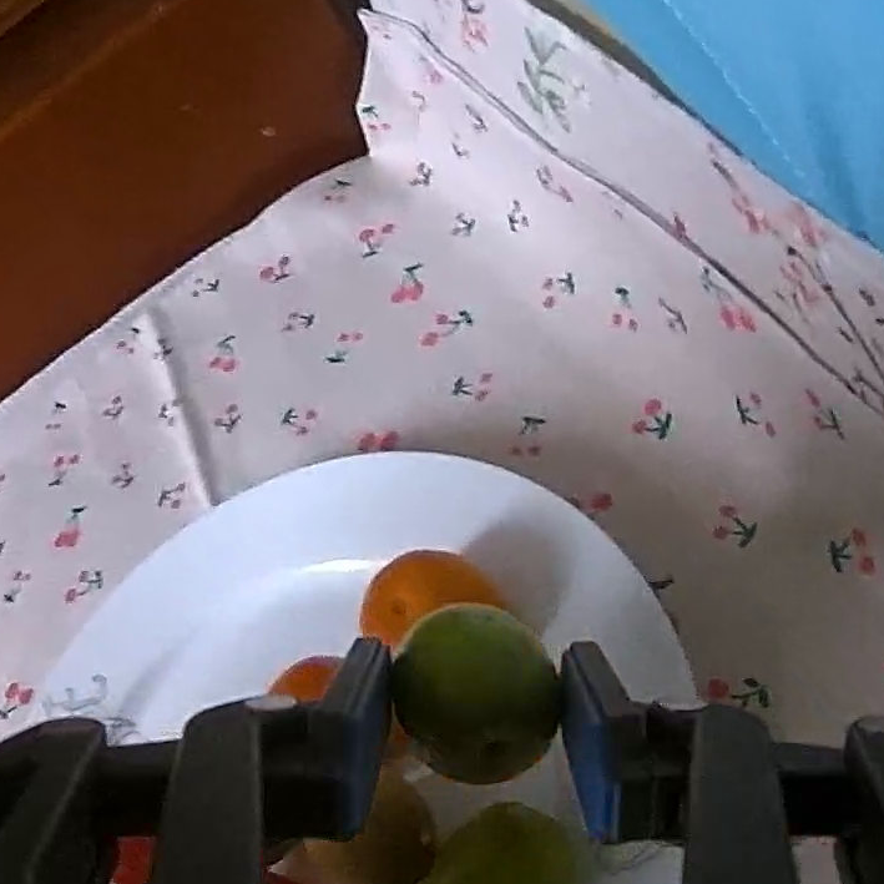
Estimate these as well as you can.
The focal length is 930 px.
Measure how far the white plate @ [257, 587] and the cloth @ [547, 278] are from each other.
(1) 2.7 inches
(2) 18.2 inches
(3) 9.6 inches
(4) 5.0 inches
Answer: (4) 5.0 inches
What's the minimum gripper opening that fits around the green fruit @ [471, 672], in inches?
Answer: 0.9 inches
Depth reading at the white plate @ [257, 587]?
(1) 5.2 inches
(2) 10.2 inches
(3) 1.3 inches
(4) 2.6 inches
Answer: (2) 10.2 inches
